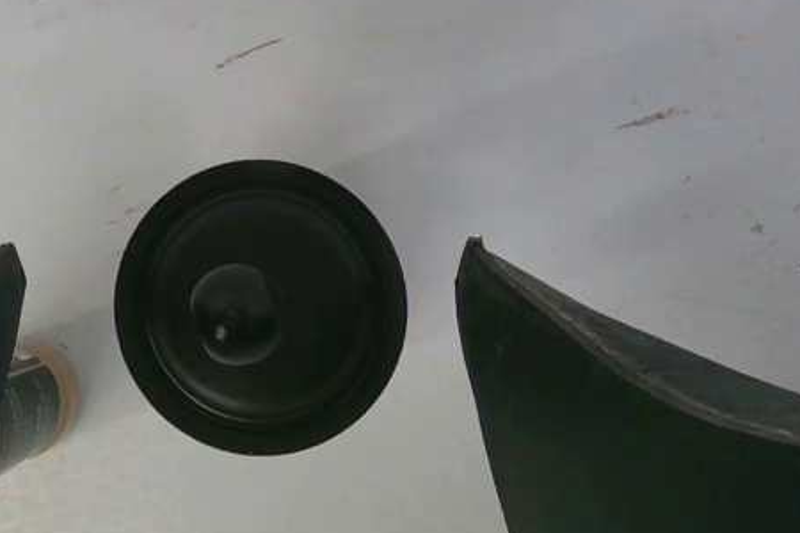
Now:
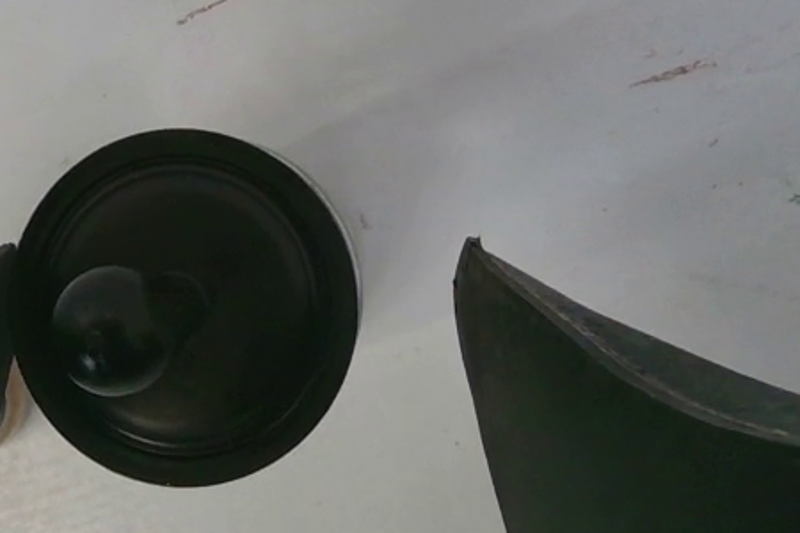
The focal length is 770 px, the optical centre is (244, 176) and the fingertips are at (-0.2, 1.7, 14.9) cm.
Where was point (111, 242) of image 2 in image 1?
[202, 253]
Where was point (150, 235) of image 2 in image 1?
[235, 247]
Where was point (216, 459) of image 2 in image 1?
[288, 432]
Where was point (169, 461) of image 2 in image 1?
[248, 434]
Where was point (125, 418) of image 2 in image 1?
[211, 398]
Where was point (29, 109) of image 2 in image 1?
[81, 142]
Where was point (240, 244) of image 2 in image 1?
[312, 254]
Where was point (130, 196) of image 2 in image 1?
[219, 215]
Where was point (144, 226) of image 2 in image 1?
[231, 239]
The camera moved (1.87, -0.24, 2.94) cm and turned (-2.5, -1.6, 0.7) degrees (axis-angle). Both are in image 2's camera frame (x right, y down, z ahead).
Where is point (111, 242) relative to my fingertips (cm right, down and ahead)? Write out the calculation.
Same point in image 1: (202, 253)
Lens distortion: small
Without the rotation = (202, 253) rotated by (2.5, 1.6, -0.7) degrees = (224, 219)
Shift in x = 224 - 111 = 113 px
Pixels from centre = 224 - 244 = -20 px
Depth = (focal length * move right - pixels from centre * move ahead) / shift = (770 * 1.87 - (-20) * 2.94) / 113 = (1439.9 - (-58.8)) / 113 = 1498.7 / 113 = 13.3 cm
Right of the camera = (x - centre x) * depth / focal length = (111 - 244) * 13.3 / 770 = -2.3 cm
Down from the camera = (y - centre y) * depth / focal length = (242 - 176) * 13.3 / 770 = 1.1 cm
Offset = (right, down, depth) - fingertips = (-2.3, 1.1, 13.3) - (-0.2, 1.7, 14.9) = (-2.1, -0.6, -1.6) cm
Between the fingers? maybe
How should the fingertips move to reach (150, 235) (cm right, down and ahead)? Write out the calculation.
Same point in image 1: (235, 247)
Lens distortion: small
Without the rotation = (235, 247) rotated by (2.5, 1.6, -0.7) degrees = (257, 213)
Shift in x = 257 - 150 = 107 px
Pixels from centre = 257 - 244 = 13 px
Depth = (focal length * move right - pixels from centre * move ahead) / shift = (770 * 1.87 - 13 * 2.94) / 107 = (1439.9 - 38.22) / 107 = 1401.68 / 107 = 13.1 cm
Right of the camera = (x - centre x) * depth / focal length = (150 - 244) * 13.1 / 770 = -1.6 cm
Down from the camera = (y - centre y) * depth / focal length = (235 - 176) * 13.1 / 770 = 1.0 cm
Offset = (right, down, depth) - fingertips = (-1.6, 1.0, 13.1) - (-0.2, 1.7, 14.9) = (-1.4, -0.7, -1.8) cm
Between the fingers? no
